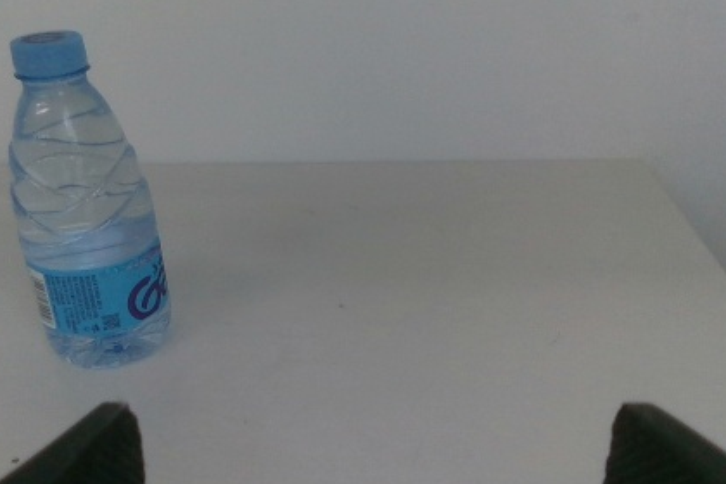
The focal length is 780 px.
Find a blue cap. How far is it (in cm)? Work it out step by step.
Pixel: (49, 52)
Endpoints: (12, 60), (84, 48)
Span in pixels = sqrt((84 - 12)**2 + (60 - 48)**2) = 73 px
Actual span ~ 3.0 cm
Distance = focal length * actual span / span in pixels = 780 * 3.0 / 73 = 32.1 cm
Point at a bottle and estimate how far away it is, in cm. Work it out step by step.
Pixel: (83, 210)
Endpoints: (45, 33), (117, 365)
Span in pixels = sqrt((117 - 45)**2 + (365 - 33)**2) = 340 px
Actual span ~ 16.6 cm
Distance = focal length * actual span / span in pixels = 780 * 16.6 / 340 = 38.1 cm
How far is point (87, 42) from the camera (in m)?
0.616
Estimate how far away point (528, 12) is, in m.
0.587
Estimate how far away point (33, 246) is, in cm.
37.4
